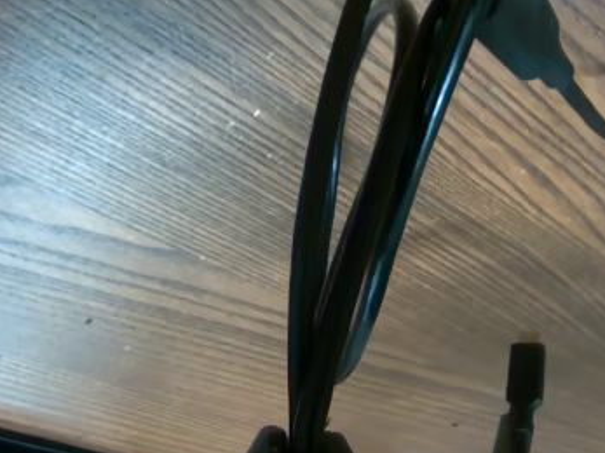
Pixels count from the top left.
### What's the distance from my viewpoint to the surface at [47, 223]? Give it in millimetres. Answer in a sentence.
From the lens, the surface at [47, 223] is about 240 mm away.

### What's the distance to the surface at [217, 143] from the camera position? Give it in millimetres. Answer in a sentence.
The z-distance from the camera to the surface at [217, 143] is 217 mm.

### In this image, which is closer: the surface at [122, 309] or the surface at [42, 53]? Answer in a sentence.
Of the surface at [122, 309] and the surface at [42, 53], the one in front from the camera's view is the surface at [42, 53].

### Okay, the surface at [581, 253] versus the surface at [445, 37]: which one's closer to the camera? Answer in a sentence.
The surface at [581, 253] and the surface at [445, 37] differ in depth, and the closer of them is the surface at [445, 37].

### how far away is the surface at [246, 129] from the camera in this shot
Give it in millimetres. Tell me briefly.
The depth of the surface at [246, 129] is 214 mm.

